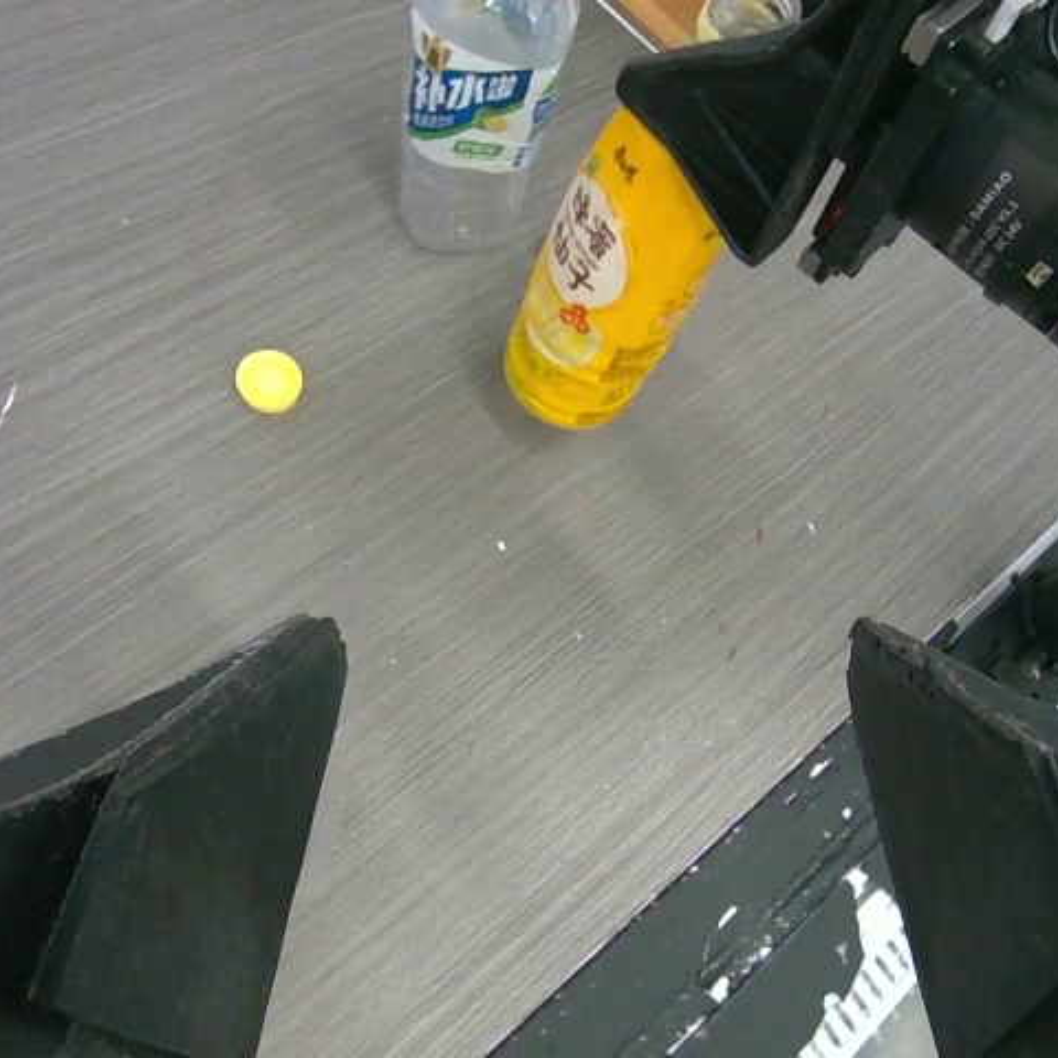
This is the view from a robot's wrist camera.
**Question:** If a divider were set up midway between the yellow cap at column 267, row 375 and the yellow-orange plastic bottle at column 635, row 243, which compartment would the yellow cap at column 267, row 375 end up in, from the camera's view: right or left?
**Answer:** left

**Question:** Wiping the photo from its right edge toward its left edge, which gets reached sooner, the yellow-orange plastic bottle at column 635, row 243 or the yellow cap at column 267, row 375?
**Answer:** the yellow-orange plastic bottle

